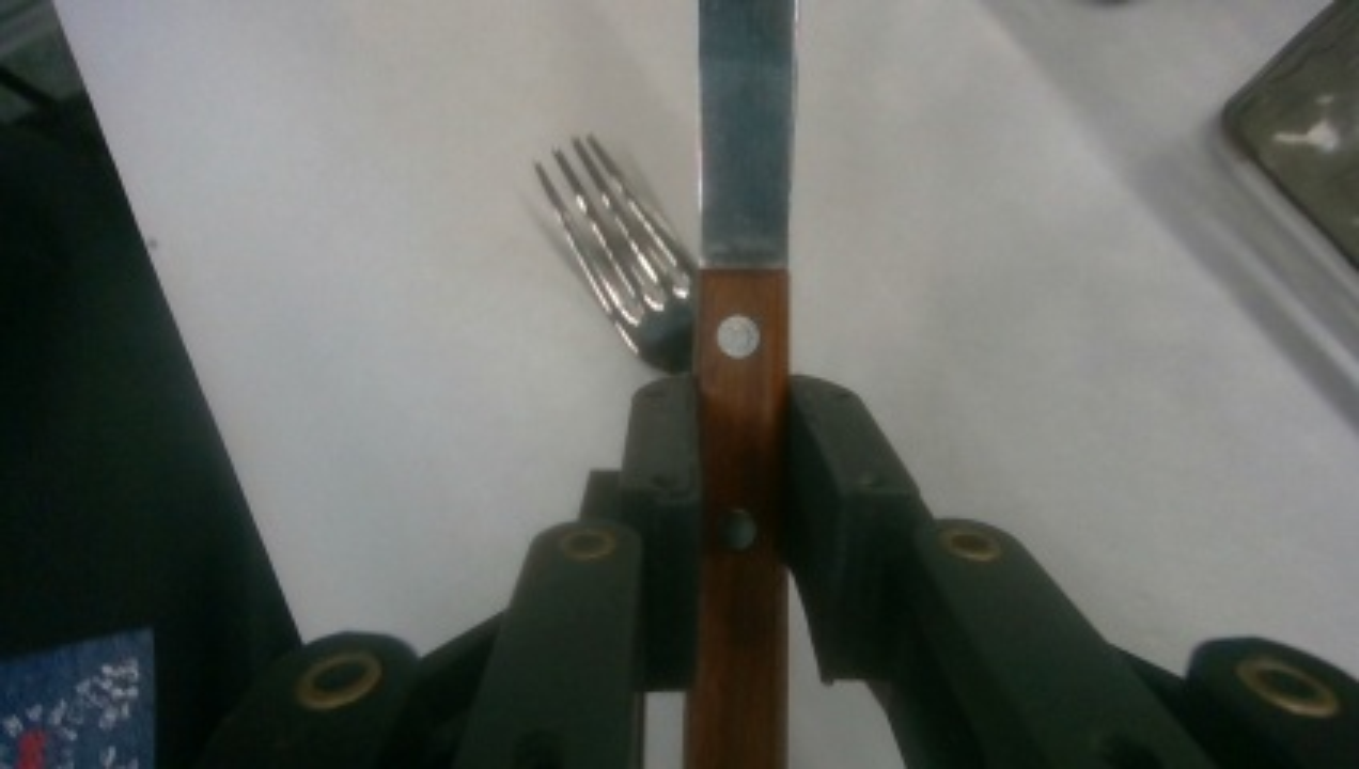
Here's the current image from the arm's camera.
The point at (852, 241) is 0 millimeters above the table.
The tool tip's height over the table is 45 millimeters.
